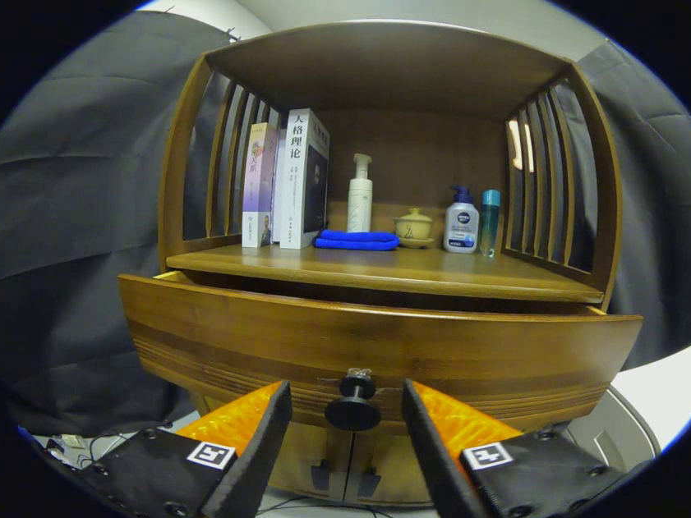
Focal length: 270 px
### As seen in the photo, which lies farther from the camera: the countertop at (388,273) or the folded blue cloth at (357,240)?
folded blue cloth

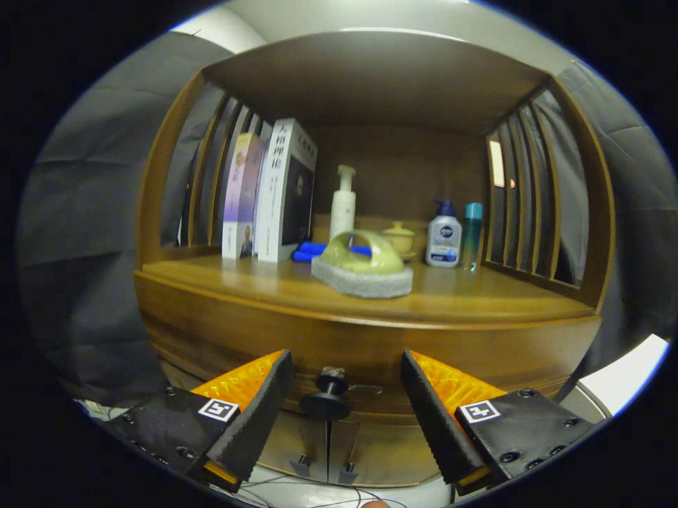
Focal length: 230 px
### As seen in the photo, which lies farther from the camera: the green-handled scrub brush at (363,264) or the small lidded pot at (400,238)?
small lidded pot

